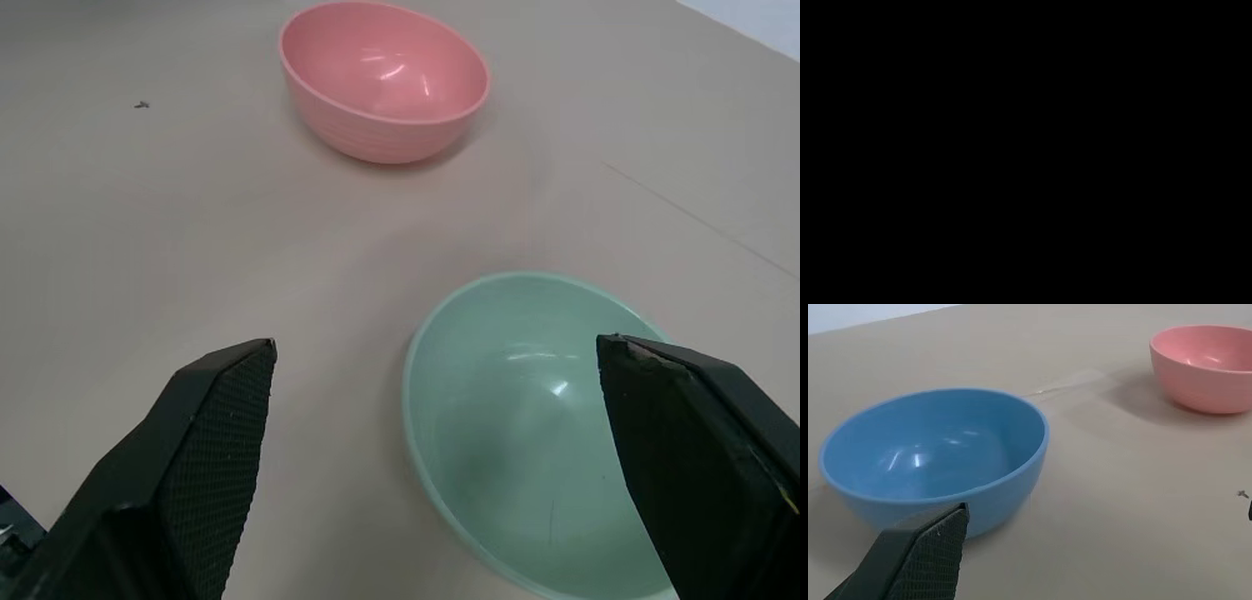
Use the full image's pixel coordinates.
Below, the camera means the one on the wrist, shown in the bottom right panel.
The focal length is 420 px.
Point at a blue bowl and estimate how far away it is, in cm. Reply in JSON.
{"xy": [935, 455], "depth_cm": 30.0}
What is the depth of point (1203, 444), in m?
0.339
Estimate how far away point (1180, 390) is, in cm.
36.0
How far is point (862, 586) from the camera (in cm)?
6.3
